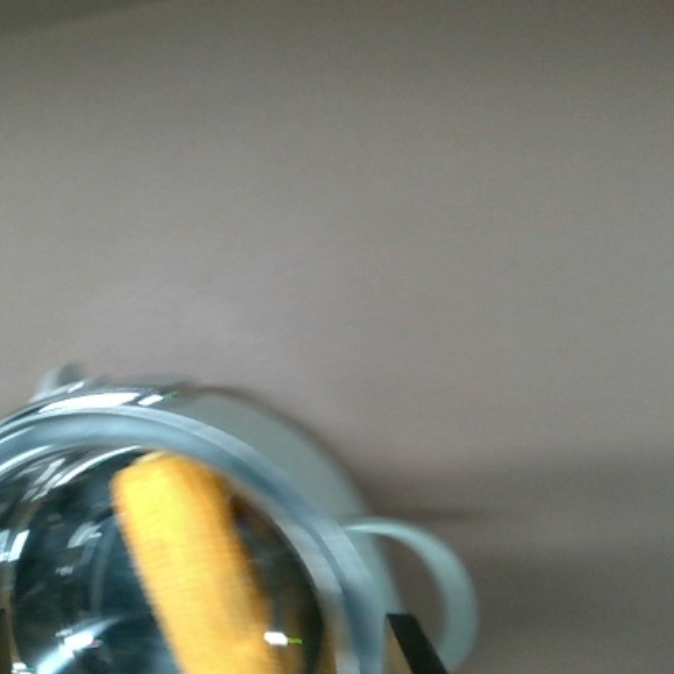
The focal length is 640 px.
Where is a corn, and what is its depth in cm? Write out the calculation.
Location: (191, 559)
Edges: (156, 617), (259, 581)
Size in pixels = sqrt((259 - 156)^2 + (617 - 581)^2) = 109 px
Real size: about 5.1 cm
Depth = focal length * real size / size in pixels = 640 * 5.1 / 109 = 29.9 cm
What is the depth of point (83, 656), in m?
0.36
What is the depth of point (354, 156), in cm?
37.6
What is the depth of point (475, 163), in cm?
36.3
